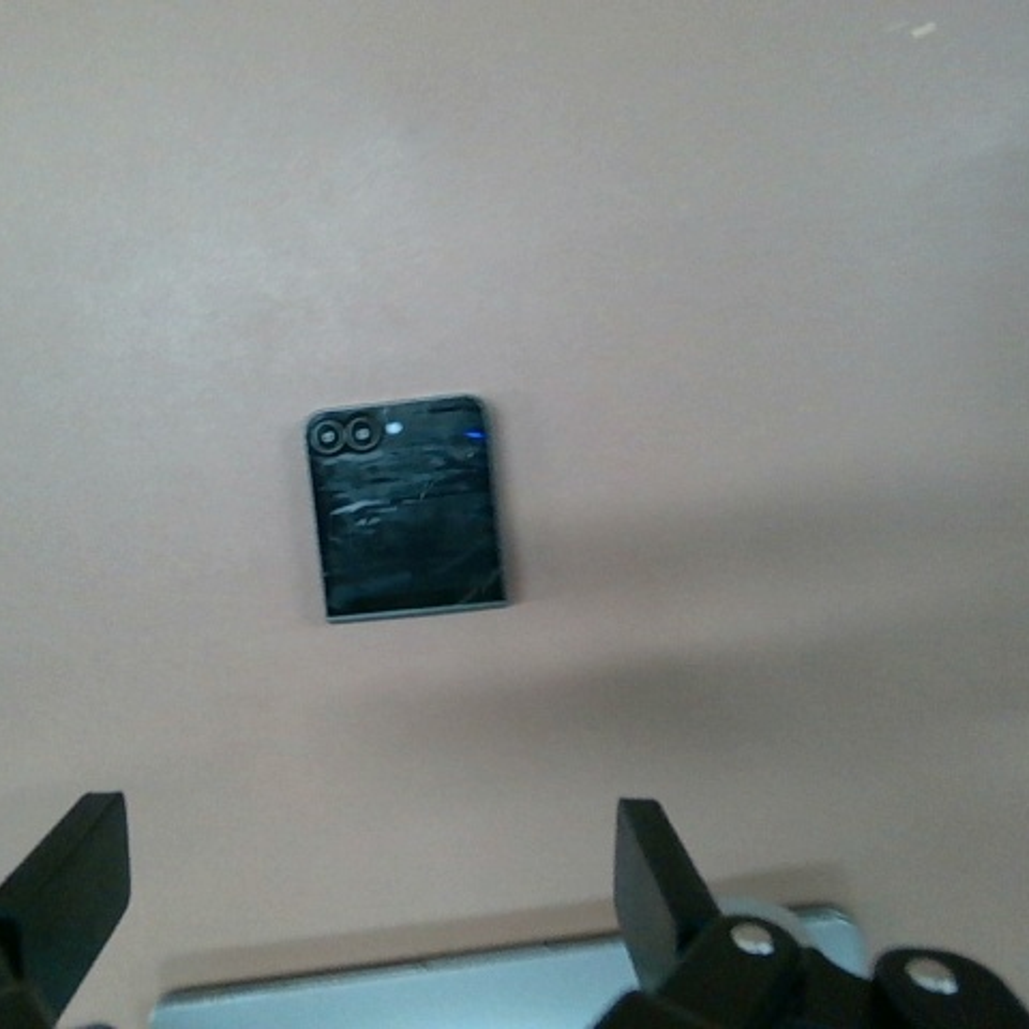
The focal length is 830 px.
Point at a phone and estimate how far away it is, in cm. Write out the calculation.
Location: (401, 483)
Edge pixels: (394, 401), (416, 614)
Apparent span = √((416 - 394)² + (614 - 401)²) = 214 px
Physical span ≈ 8.3 cm
Depth = focal length × physical span / apparent span = 830 × 8.3 / 214 = 32.2 cm
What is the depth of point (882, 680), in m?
0.330
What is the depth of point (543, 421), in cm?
32.6
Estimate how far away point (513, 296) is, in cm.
32.0
